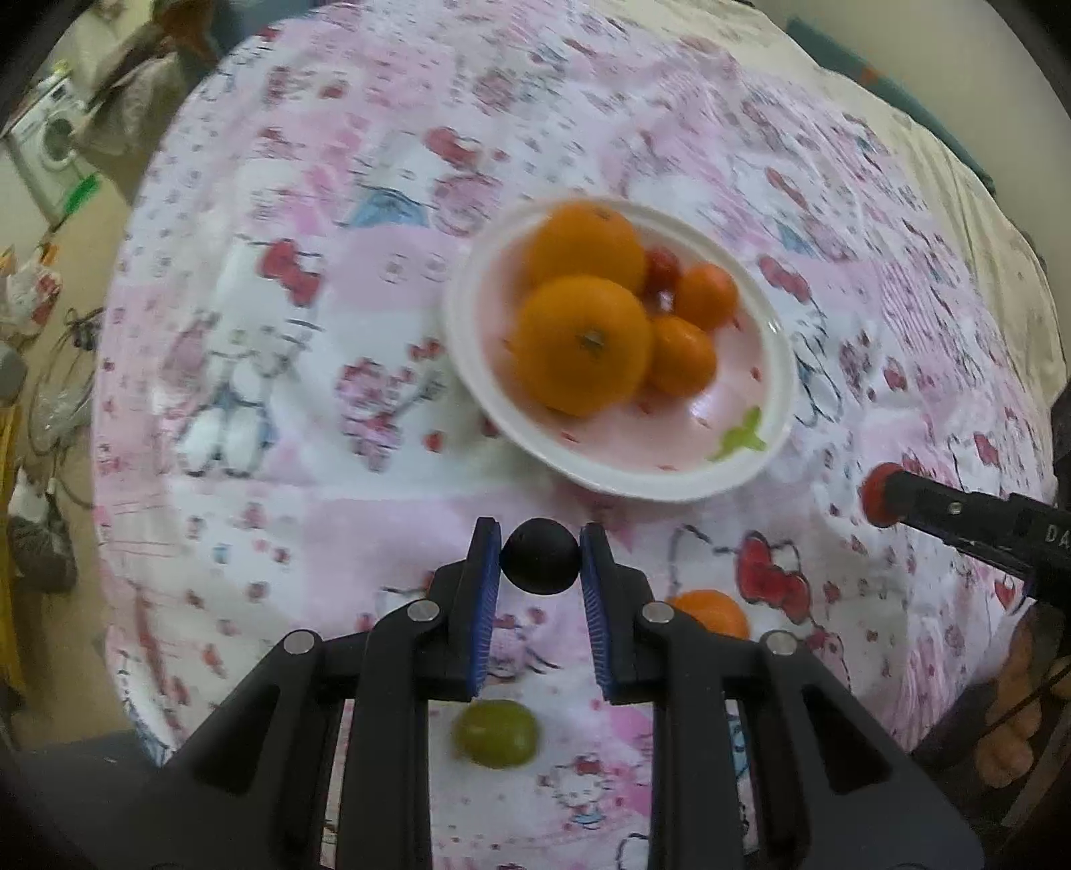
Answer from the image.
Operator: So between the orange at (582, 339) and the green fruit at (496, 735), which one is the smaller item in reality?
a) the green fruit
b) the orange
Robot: a
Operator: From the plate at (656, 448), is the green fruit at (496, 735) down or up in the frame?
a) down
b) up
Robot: a
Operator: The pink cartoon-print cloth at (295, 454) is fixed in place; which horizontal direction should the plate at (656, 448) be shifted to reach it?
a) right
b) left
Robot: b
